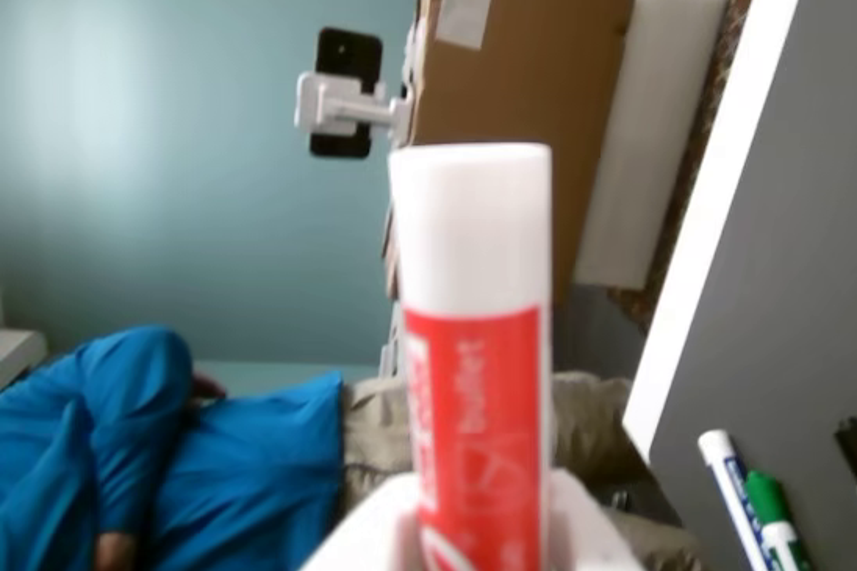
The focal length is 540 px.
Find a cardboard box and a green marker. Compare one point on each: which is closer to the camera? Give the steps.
Cardboard box: pixel (519, 60), depth ≈ 55.4 cm
Green marker: pixel (762, 488), depth ≈ 29.9 cm
Depths: 29.9 < 55.4
Closer: green marker
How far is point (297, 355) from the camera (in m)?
3.06
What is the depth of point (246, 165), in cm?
261.9
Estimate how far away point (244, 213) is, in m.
2.70
